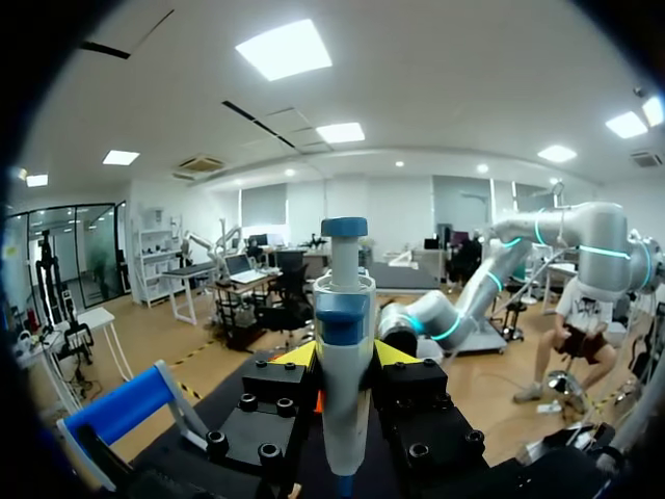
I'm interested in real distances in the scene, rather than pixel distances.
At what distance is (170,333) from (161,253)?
2135mm

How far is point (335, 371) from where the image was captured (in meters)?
0.079

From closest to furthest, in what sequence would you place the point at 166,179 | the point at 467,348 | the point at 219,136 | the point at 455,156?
the point at 467,348 < the point at 219,136 < the point at 455,156 < the point at 166,179

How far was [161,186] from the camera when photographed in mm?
3444

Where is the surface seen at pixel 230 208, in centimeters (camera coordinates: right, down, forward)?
(-317.8, -145.7, 554.2)

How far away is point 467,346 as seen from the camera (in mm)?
1828

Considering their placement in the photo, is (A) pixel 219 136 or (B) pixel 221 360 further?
(A) pixel 219 136

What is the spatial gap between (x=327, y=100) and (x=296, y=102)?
333 millimetres

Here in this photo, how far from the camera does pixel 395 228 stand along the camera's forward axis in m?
5.036

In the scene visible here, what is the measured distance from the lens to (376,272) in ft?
7.630

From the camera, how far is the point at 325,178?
5.112 m

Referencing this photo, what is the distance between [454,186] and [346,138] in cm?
317.6

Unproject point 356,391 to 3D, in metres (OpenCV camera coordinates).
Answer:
(0.006, 0.055, 0.081)

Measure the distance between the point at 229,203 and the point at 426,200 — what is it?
5.268 metres

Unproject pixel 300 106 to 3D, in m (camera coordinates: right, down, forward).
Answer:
(-0.464, -1.696, 1.981)

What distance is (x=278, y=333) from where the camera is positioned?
8.176ft

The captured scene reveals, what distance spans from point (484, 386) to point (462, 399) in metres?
0.273

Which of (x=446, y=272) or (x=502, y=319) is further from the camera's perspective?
(x=446, y=272)

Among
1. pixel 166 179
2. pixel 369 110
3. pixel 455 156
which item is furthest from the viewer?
pixel 166 179

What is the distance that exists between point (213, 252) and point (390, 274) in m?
2.169

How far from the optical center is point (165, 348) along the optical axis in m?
1.810

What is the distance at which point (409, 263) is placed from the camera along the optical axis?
2.693 m

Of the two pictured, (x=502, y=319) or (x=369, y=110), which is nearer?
(x=369, y=110)
